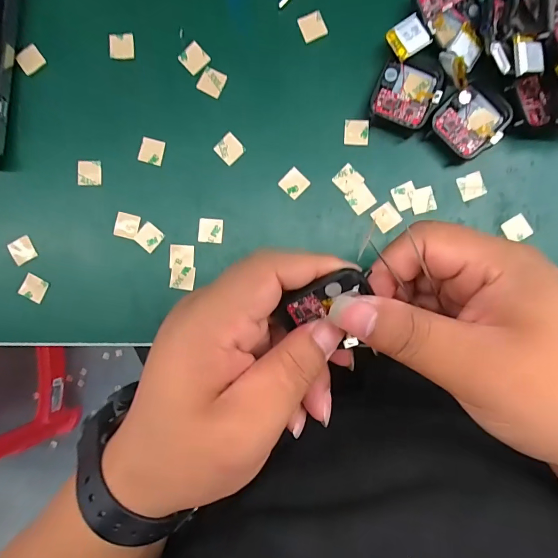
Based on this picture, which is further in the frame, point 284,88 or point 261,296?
point 284,88

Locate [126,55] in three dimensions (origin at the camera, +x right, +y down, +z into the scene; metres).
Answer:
(-0.098, -0.143, 0.238)

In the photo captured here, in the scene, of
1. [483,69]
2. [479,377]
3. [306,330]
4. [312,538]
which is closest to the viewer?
[479,377]

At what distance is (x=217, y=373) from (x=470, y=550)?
0.152 metres

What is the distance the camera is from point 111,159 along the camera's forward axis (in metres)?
0.242

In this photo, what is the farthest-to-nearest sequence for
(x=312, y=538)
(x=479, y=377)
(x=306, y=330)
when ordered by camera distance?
(x=312, y=538) > (x=306, y=330) > (x=479, y=377)

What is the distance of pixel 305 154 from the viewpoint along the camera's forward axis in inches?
9.38

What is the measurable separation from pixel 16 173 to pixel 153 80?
108 mm

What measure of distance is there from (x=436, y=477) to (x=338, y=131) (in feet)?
0.693

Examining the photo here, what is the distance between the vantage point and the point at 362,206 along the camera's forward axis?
9.37 inches

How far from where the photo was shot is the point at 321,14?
0.236 meters

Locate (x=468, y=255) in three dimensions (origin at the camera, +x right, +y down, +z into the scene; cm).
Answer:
(7.9, -1.0, 15.4)

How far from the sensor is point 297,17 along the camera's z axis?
0.774ft

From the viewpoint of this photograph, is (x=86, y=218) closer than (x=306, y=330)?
No

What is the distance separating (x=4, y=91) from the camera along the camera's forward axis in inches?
9.16

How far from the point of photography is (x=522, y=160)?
234 millimetres

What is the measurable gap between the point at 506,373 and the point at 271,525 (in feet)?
0.463

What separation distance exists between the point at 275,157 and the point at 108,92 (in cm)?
11.5

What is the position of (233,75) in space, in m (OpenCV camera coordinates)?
(-0.029, -0.131, 0.238)

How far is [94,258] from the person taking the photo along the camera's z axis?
242 mm

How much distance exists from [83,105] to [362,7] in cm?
19.0

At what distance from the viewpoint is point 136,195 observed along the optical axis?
0.241 meters

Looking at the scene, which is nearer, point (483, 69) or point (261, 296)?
point (261, 296)
